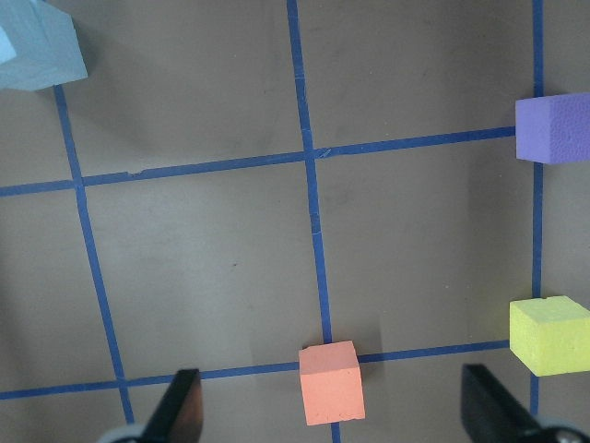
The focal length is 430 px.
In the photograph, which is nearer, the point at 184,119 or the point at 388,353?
the point at 184,119

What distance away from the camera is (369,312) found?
1.566 ft

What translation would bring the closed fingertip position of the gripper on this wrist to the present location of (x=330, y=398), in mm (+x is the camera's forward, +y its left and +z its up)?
(276, -22, -122)

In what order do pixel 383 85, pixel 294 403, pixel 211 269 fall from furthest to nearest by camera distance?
pixel 294 403
pixel 211 269
pixel 383 85

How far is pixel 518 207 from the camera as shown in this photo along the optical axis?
0.450m

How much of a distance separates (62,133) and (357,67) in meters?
0.304

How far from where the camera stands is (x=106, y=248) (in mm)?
462

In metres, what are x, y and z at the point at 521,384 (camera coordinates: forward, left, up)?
(0.497, -0.261, -0.189)

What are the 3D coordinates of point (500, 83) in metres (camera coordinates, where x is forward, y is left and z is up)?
(0.423, -0.201, 0.136)

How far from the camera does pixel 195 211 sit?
45.2 cm

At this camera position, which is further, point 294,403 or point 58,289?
point 294,403

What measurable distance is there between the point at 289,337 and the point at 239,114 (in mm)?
248

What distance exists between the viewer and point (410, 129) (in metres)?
0.433

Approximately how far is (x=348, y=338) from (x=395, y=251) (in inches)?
4.44

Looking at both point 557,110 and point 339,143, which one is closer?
point 557,110

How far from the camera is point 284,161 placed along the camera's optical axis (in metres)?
0.440

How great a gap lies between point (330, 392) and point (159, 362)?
0.201m

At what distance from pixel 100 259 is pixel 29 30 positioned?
9.07 inches

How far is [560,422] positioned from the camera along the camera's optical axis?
1.664 feet

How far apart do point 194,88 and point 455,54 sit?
0.849ft

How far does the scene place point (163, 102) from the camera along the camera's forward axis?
428 mm

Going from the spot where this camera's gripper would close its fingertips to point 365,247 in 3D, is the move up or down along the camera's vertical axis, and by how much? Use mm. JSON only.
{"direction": "up", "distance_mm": 29}

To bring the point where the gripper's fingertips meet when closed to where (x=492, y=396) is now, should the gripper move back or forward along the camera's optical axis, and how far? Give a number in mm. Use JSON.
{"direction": "back", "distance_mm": 38}

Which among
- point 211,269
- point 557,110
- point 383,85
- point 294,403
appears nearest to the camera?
point 557,110

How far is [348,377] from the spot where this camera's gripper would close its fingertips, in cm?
29.1

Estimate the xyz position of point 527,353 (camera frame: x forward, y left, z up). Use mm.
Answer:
(444, -240, -137)

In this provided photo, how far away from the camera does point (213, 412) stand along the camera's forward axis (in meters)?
0.506
